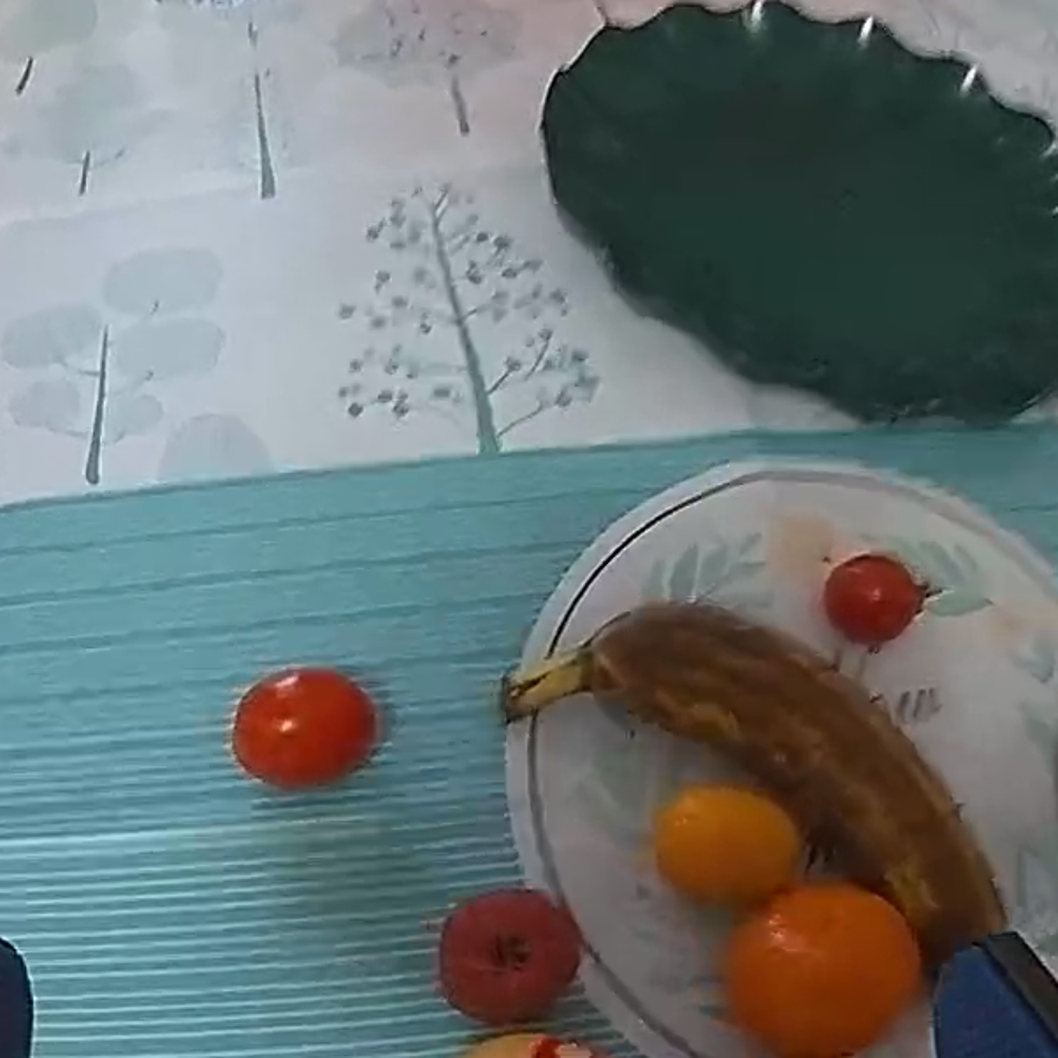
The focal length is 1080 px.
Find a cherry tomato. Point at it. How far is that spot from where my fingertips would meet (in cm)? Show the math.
Where the fingertips would meet: at (467, 917), depth ≈ 13.1 cm
Cherry tomato: at (304, 724), depth ≈ 26.6 cm
Ahead = object depth − fingertip depth = 26.6 − 13.1 = 13.5 cm
Right of the fingertips ≈ -4.1 cm
Down from the fingertips ≈ -1.3 cm
Distance = √(ahead² + right² + down²) = √(13.5² + (-4.1)² + (-1.3)²) = 14.2 cm
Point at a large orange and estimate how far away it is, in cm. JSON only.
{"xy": [823, 963], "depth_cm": 23.4}
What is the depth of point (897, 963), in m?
0.235
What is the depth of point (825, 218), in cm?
38.2
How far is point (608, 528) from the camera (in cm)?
32.5
